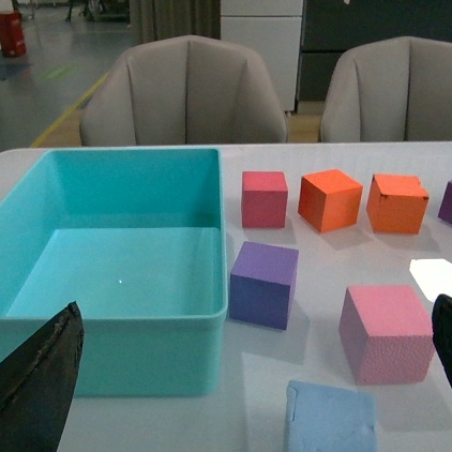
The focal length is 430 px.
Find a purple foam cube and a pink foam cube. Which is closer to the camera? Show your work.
Purple foam cube: pixel (264, 282), depth ≈ 39.6 cm
Pink foam cube: pixel (386, 332), depth ≈ 34.0 cm
Comparison: 34.0 < 39.6
Closer to the camera: pink foam cube
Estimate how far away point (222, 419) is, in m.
0.346
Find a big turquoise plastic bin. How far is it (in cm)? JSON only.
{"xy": [145, 358], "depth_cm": 32.7}
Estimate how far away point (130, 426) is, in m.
0.342
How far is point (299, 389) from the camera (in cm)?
29.6
